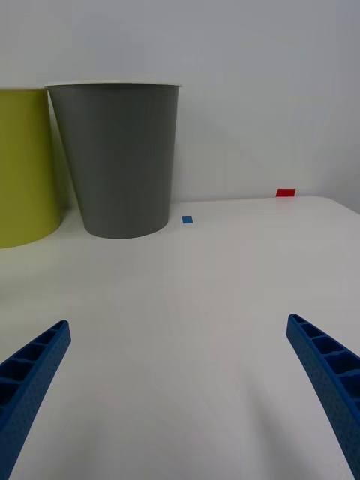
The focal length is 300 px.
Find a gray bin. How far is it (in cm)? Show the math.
Position in the image: (120, 154)
Endpoints: (113, 83), (113, 238)
Size in the image = 238 - 83 = 155 px
Actual size ≈ 23.0 cm
Distance = focal length × actual size / size in the image = 300 × 23.0 / 155 = 44.5 cm
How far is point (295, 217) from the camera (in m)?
0.57
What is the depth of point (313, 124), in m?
0.61
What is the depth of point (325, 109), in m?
0.60
